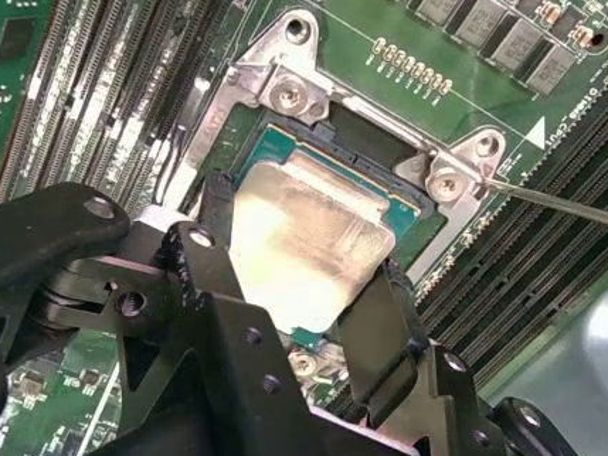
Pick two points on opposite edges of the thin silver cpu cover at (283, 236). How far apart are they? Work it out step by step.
Actual size ~ 4.0 cm
Edge pixels: (236, 210), (365, 283)
Size in the image = sqrt((365 - 236)**2 + (283 - 210)**2) = 148 px
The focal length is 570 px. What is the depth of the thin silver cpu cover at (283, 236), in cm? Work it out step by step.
Depth = focal length * actual size / size in the image = 570 * 4.0 / 148 = 15.4 cm
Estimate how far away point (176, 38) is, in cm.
12.7
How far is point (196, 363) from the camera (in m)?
0.09
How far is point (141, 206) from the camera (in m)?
0.15
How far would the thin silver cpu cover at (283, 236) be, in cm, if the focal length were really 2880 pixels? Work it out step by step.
Depth = focal length * actual size / size in the image = 2880 * 4.0 / 148 = 77.8 cm
